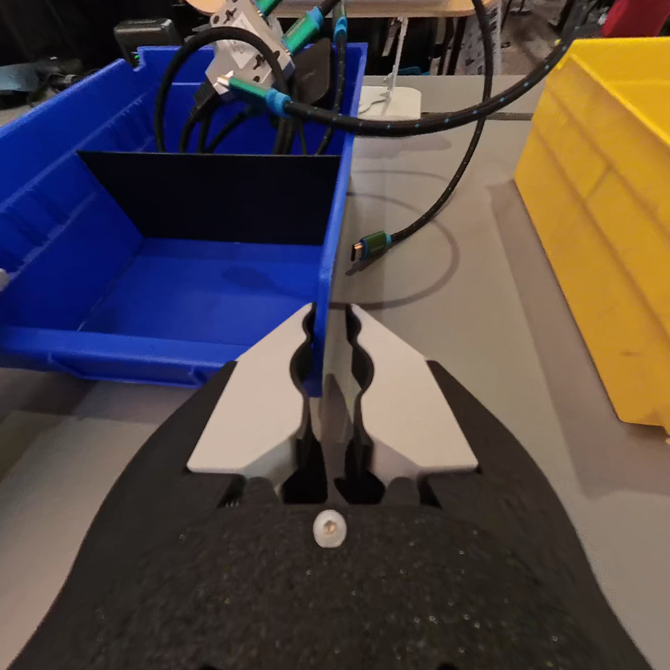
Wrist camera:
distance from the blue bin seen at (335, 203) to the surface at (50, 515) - 0.217 m
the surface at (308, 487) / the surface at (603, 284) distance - 0.215 m
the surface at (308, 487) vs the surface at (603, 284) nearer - the surface at (308, 487)
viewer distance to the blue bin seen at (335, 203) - 0.131 m
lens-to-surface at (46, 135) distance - 0.188 m
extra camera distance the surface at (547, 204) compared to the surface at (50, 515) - 0.089 m
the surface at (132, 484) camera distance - 0.060 m
